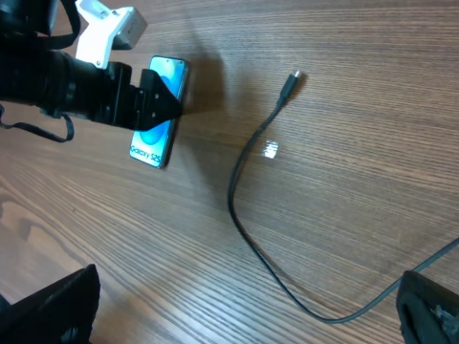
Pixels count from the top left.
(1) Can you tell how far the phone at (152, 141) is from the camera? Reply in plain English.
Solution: Around 41.4 cm.
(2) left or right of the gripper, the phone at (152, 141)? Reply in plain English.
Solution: Left, I think.
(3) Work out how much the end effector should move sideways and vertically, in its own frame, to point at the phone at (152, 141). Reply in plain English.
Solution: It's 13.0 cm left and 6.5 cm down in the gripper's frame.
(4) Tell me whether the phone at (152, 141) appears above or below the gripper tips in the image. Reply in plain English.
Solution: The phone at (152, 141) appears above the gripper tips in the image.
